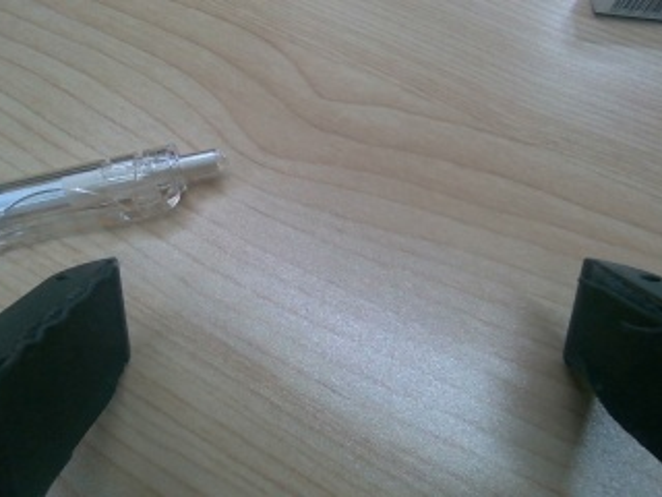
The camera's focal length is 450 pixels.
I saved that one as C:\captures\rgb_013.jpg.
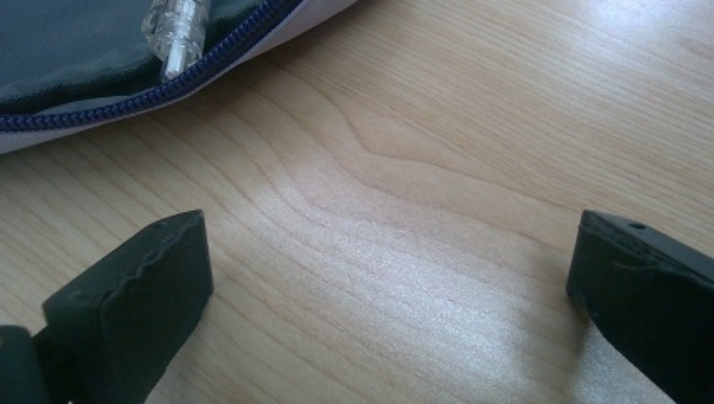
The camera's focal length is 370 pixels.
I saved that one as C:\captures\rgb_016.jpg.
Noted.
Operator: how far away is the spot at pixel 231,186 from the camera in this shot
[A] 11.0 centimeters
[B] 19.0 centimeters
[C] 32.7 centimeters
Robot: A
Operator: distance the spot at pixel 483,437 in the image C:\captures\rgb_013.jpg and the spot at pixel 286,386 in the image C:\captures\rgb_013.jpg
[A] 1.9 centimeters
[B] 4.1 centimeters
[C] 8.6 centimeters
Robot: B
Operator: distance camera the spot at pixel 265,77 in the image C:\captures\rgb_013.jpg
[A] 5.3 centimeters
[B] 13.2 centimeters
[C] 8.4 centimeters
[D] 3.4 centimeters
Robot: B
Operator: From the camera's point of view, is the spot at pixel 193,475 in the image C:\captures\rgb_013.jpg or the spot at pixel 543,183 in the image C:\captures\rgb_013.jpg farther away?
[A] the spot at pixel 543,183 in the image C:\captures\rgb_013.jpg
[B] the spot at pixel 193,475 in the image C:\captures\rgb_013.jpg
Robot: A
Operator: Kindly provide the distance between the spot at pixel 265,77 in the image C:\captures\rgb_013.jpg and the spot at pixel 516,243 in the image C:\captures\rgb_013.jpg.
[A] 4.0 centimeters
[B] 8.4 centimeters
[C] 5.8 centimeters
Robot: B
